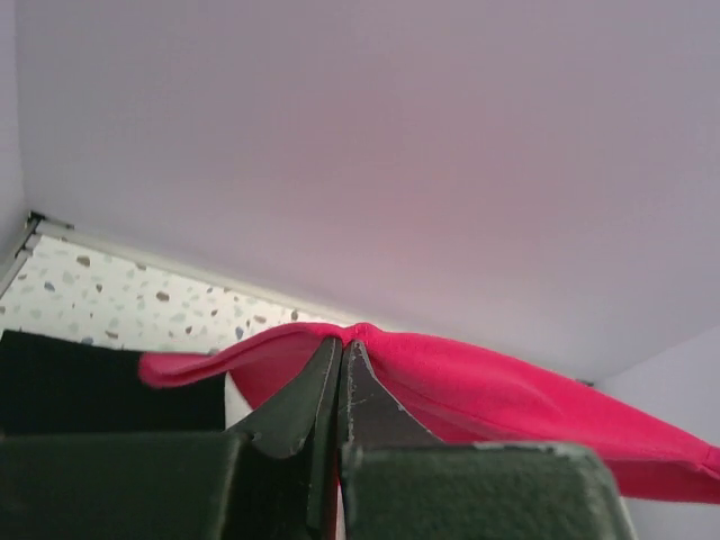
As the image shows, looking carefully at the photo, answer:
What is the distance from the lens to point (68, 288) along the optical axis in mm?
584

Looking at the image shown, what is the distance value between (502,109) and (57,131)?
53.8 centimetres

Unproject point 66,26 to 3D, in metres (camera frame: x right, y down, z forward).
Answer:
(-0.305, -0.251, 0.441)

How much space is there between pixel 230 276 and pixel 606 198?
58.5 centimetres

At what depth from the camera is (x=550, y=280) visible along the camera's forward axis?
0.755m

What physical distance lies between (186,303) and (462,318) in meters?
0.495

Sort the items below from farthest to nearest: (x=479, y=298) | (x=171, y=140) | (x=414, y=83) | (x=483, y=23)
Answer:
(x=479, y=298) > (x=171, y=140) > (x=414, y=83) > (x=483, y=23)

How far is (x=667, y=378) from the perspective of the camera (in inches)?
36.04

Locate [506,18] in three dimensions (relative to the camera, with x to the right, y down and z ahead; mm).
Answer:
(140, -256, 436)

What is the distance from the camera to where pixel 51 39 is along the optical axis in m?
0.450

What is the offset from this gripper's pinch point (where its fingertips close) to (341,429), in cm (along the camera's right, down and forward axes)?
(0.4, 0.4, -7.0)

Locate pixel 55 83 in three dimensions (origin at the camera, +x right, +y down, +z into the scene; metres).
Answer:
(-0.349, -0.213, 0.486)

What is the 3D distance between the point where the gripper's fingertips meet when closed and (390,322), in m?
0.703

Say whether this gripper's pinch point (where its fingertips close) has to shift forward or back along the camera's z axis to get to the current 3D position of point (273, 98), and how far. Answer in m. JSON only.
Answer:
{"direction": "forward", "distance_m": 0.352}

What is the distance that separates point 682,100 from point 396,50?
33.7 cm

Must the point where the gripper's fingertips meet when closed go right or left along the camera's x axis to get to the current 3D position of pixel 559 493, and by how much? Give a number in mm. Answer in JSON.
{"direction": "right", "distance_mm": 22}

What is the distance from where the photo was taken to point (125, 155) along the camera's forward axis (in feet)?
1.832

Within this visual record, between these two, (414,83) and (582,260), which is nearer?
(414,83)

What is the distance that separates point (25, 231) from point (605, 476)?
2.541 ft

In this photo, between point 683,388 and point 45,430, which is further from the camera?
point 683,388

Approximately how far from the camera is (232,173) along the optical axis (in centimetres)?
58.0

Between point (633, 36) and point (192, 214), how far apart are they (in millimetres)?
584

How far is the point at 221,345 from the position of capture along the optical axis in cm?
64.4

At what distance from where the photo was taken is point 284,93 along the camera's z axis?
1.627ft

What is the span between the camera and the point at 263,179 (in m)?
0.587

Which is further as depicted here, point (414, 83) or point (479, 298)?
point (479, 298)

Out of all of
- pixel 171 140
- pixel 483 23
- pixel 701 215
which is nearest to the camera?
pixel 483 23
